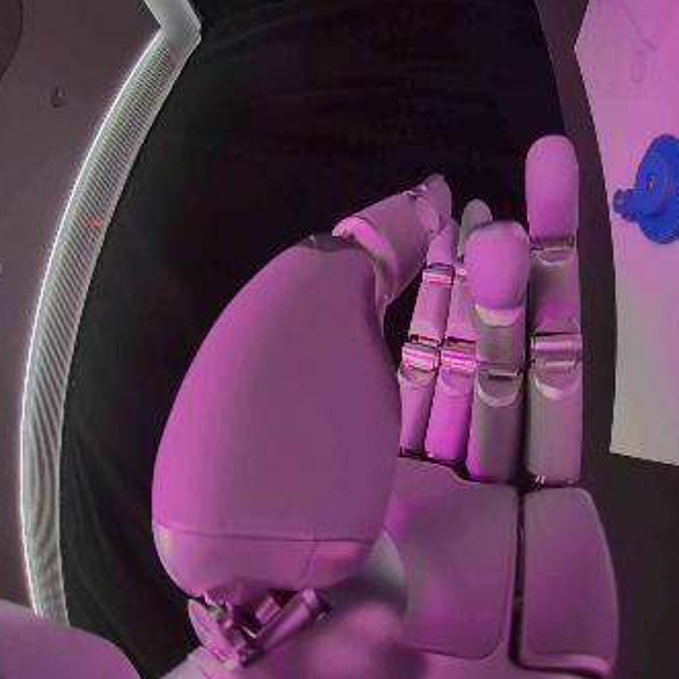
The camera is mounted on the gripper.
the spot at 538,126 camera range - 52 centimetres
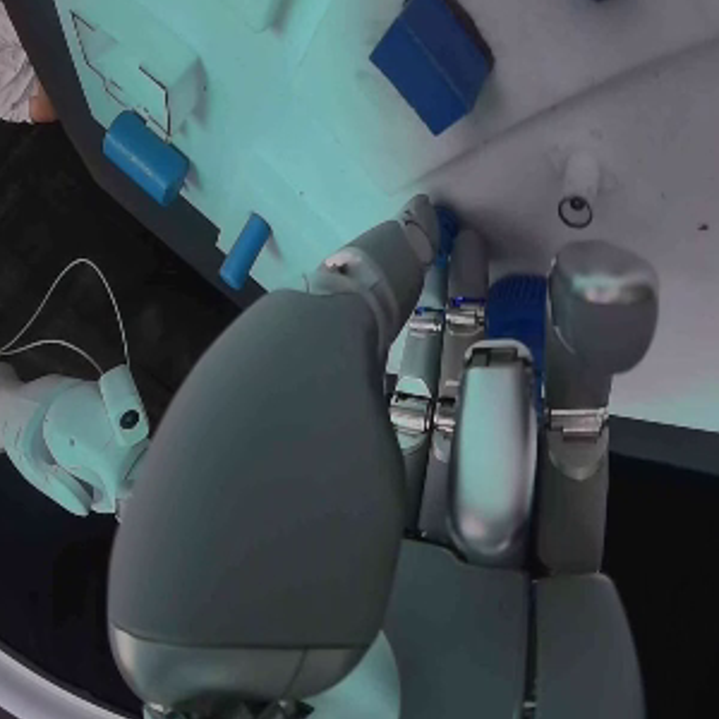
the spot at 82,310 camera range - 93 centimetres
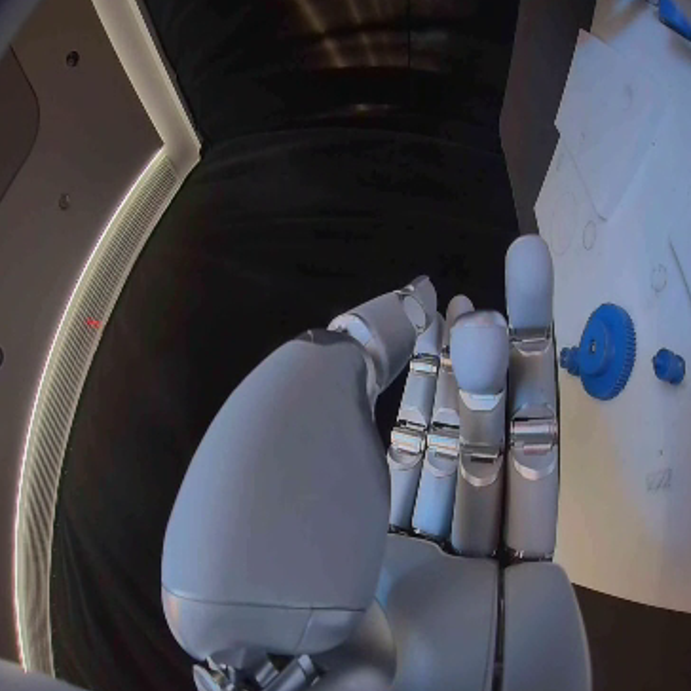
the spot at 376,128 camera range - 103 centimetres
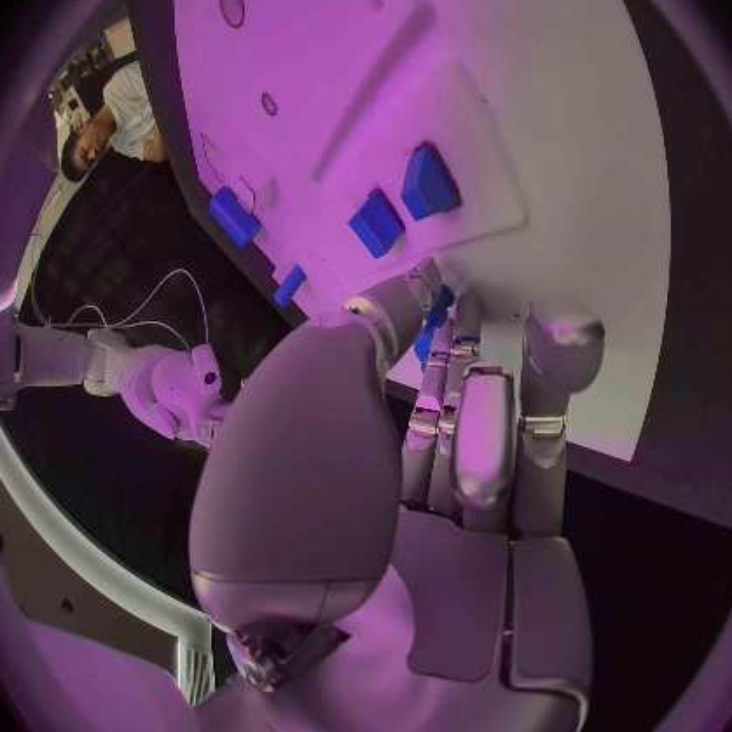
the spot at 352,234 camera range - 15 centimetres
